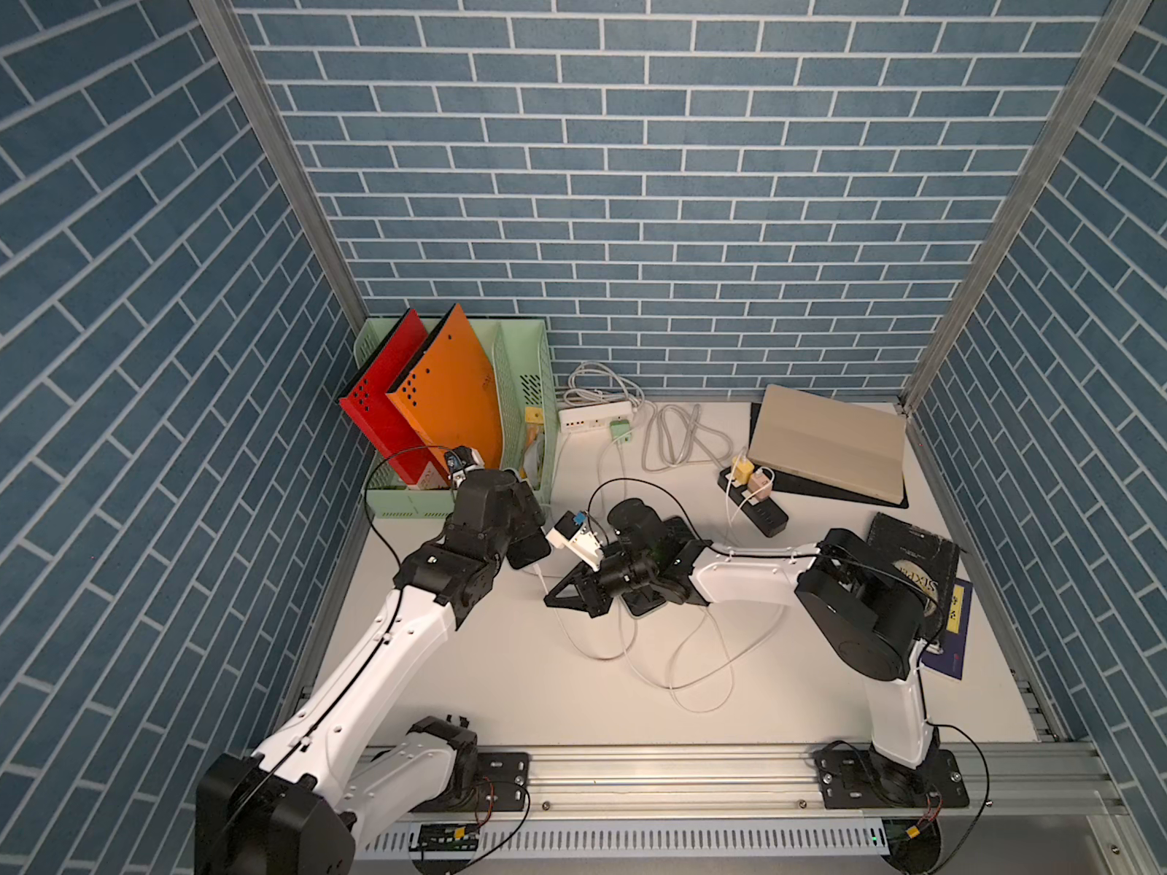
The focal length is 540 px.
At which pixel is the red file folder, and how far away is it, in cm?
(367, 403), 84.3 cm
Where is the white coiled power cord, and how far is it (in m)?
(670, 432), 1.179 m
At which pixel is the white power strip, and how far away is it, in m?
(590, 418), 1.149 m
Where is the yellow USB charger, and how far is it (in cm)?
(742, 469), 102.5 cm
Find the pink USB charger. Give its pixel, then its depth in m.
(760, 483), 1.000 m
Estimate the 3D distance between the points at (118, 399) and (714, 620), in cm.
84.2
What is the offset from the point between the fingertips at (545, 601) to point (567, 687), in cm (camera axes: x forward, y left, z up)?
1.0, -3.2, -13.6
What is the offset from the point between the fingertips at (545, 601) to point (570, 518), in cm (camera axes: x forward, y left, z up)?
-3.3, -4.3, 13.1
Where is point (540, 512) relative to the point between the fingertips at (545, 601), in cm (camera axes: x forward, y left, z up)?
-7.6, -0.6, 14.4
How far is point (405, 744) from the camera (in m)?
0.62
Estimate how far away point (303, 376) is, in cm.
91.9
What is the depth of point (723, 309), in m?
1.08
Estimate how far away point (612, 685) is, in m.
0.83
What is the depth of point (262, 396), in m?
0.81
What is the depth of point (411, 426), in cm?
85.5
